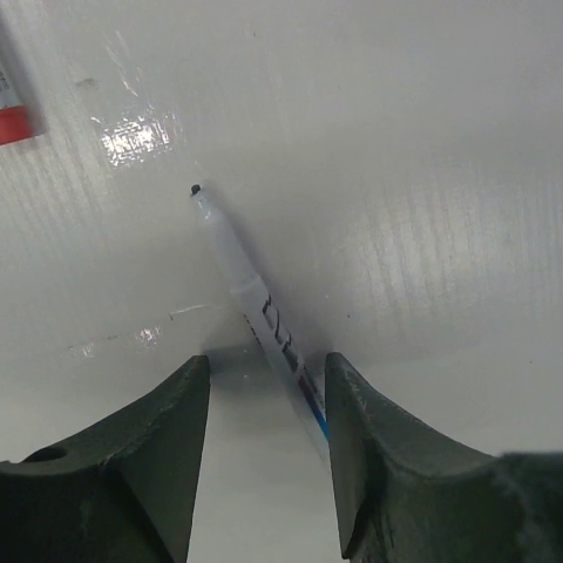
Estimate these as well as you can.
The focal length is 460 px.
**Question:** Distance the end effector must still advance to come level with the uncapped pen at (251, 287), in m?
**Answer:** Roughly 0.012 meters ahead of the tips.

